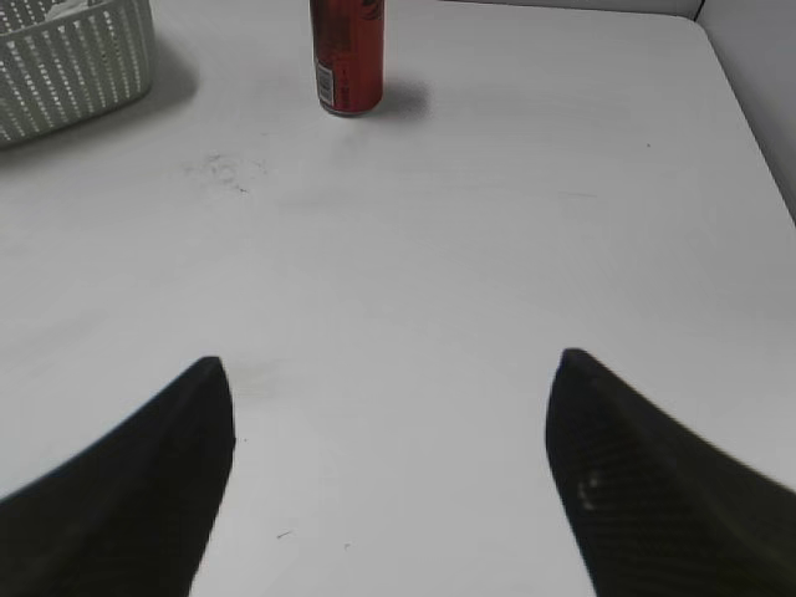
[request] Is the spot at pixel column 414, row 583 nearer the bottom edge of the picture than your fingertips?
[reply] Yes.
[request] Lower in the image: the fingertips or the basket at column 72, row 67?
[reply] The fingertips.
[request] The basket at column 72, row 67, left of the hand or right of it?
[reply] Left.
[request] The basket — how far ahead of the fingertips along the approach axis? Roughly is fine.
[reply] 376 mm.
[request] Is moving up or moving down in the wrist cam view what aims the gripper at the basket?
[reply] Up.
